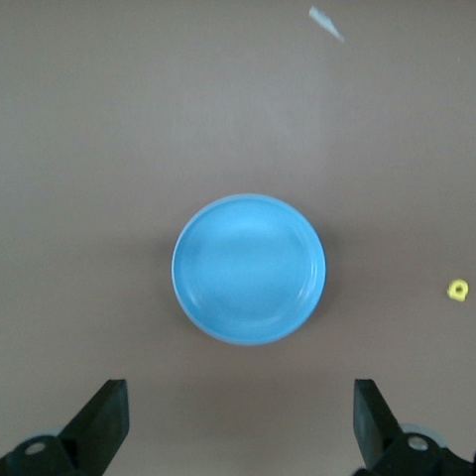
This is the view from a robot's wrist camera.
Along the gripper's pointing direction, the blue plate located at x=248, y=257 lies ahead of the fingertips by 34.6 cm.
